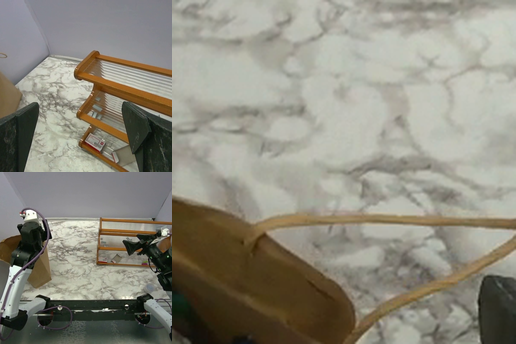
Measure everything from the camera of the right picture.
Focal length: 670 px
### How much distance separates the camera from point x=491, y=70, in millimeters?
about 623 millimeters

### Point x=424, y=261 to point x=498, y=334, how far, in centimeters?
about 40.8 centimeters

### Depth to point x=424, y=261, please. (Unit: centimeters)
about 53.8 centimeters

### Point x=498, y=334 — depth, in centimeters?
about 13.3 centimeters

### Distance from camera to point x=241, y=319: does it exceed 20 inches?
no

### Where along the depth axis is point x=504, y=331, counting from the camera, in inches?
about 5.0 inches

